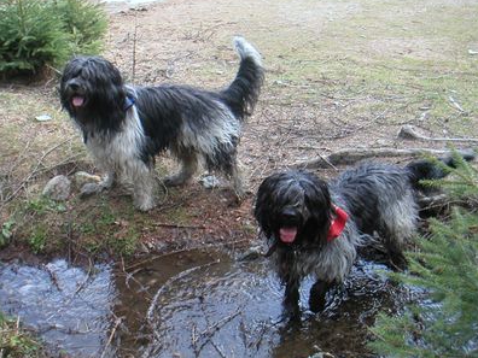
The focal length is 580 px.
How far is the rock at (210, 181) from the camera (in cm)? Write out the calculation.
Edges: (199, 181), (219, 181)
True span ≈ 20.9 cm
Apparent span = 219 - 199 = 20 px
Depth = focal length · true span / apparent span = 580 · 20.9 / 20 = 606.1 cm
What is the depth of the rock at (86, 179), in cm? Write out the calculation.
Edges: (75, 185), (99, 176)
True span ≈ 26.1 cm
Apparent span = √((99 - 75)² + (185 - 176)²) = 26 px
Depth = focal length · true span / apparent span = 580 · 26.1 / 26 = 582.2 cm
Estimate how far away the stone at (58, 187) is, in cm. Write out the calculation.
Edges: (43, 189), (70, 189)
True span ≈ 27.0 cm
Apparent span = 70 - 43 = 27 px
Depth = focal length · true span / apparent span = 580 · 27.0 / 27 = 580.0 cm
